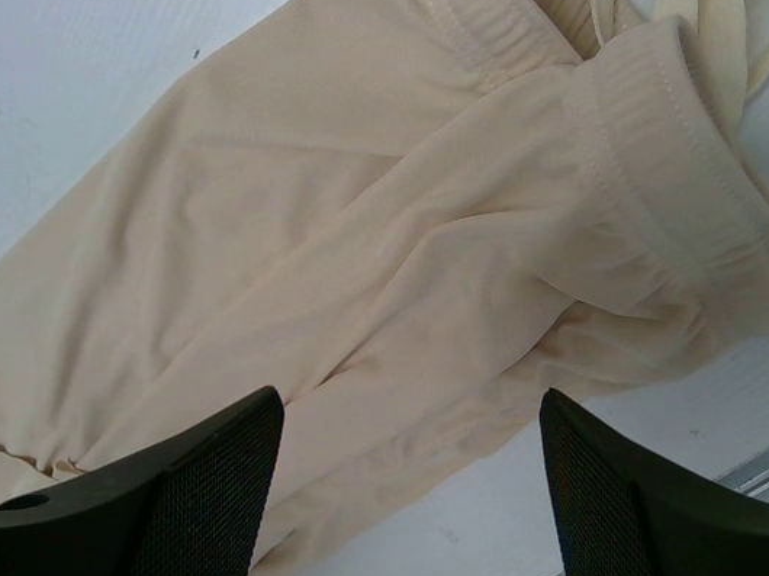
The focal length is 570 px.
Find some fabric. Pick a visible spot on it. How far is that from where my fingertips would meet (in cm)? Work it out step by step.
Where the fingertips would meet: pixel (408, 398), depth ≈ 14.9 cm
Fabric: pixel (418, 209), depth ≈ 23.2 cm
Forward = object depth - fingertip depth = 23.2 - 14.9 = 8.3 cm
Right of the fingertips ≈ 0.0 cm
Down from the fingertips ≈ -6.8 cm
Distance = √(forward² + right² + down²) = √(8.3² + 0.0² + (-6.8)²) = 10.7 cm
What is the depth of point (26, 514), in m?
0.066
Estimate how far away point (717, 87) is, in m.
0.196
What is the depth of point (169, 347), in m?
0.307
